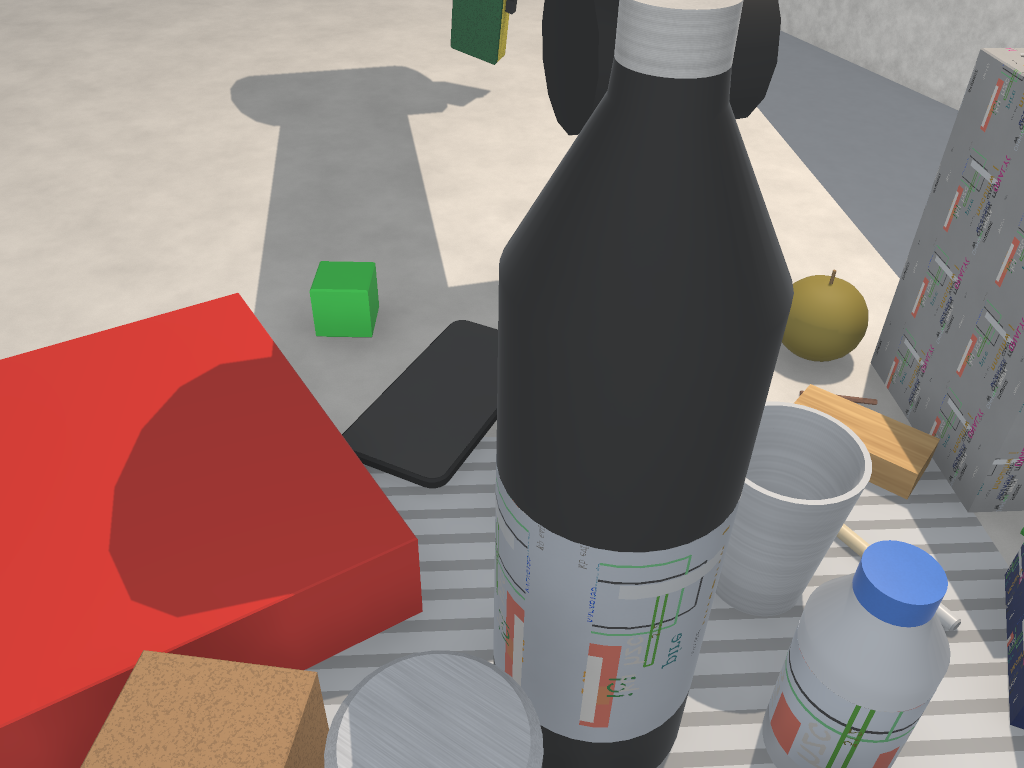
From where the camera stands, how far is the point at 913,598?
1.002 feet

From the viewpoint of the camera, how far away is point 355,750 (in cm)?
25.4

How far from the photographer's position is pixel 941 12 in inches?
137.26

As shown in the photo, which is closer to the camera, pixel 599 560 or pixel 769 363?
pixel 769 363

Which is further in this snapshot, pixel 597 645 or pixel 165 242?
pixel 165 242

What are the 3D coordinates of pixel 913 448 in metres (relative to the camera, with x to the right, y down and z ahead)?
(0.241, 0.039, 0.515)

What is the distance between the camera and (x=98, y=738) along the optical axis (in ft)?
1.017

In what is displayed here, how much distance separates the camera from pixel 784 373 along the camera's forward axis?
1.988 ft

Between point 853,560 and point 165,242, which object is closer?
point 853,560

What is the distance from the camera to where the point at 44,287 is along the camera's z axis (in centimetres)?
67.3

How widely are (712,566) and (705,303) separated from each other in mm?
114

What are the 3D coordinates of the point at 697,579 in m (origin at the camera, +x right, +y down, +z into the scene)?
(0.064, 0.067, 0.294)

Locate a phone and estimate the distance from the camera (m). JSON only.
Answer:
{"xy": [433, 409], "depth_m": 0.553}

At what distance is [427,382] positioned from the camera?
57.5 centimetres

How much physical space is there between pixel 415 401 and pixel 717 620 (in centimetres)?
23.4

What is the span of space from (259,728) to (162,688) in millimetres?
43

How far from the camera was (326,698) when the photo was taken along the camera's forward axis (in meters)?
0.401

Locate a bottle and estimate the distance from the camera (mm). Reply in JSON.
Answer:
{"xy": [631, 391], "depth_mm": 233}

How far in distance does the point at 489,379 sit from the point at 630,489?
329 mm
